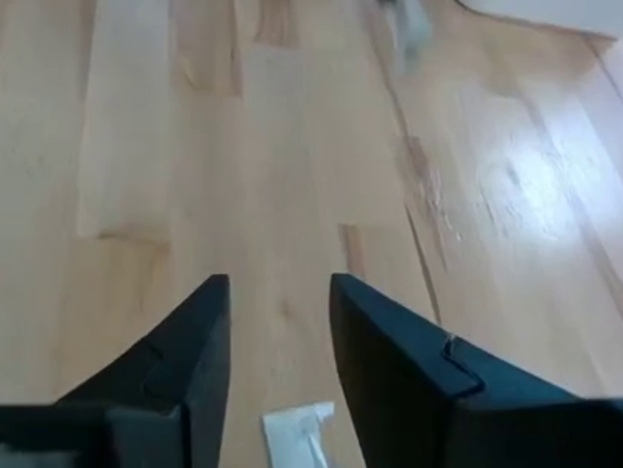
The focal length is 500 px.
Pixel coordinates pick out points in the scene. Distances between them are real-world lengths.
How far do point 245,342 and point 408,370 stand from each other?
0.155 meters

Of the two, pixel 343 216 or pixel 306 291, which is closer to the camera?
pixel 306 291

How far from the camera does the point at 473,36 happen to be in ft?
1.293

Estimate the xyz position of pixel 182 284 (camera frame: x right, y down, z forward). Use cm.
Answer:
(-5.8, 2.2, 21.9)

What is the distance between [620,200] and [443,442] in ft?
1.147

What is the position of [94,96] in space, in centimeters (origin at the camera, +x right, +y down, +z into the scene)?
(-11.4, -7.2, 24.8)

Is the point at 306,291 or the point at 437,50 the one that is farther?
the point at 437,50

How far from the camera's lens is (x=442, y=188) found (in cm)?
30.4

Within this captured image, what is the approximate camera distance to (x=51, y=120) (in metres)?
0.232

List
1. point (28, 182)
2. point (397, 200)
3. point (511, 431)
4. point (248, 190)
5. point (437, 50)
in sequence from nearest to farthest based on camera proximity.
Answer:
point (511, 431) → point (28, 182) → point (248, 190) → point (397, 200) → point (437, 50)

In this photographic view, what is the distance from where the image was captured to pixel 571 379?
272mm

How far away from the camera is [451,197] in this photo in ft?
0.997

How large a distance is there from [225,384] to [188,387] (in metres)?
0.034

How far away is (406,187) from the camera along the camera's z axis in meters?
0.295

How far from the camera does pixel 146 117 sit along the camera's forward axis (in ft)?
0.834

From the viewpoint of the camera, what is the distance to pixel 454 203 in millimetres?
302

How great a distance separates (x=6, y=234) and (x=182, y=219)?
0.077 meters

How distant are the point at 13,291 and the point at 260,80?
0.180 meters

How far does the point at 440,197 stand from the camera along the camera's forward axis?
0.987ft

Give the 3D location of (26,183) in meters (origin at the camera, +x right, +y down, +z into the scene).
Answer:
(-0.130, -0.023, 0.213)

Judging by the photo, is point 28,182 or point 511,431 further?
point 28,182

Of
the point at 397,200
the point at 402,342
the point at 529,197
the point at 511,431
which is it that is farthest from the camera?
the point at 529,197

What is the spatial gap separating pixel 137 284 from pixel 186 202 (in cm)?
4.8
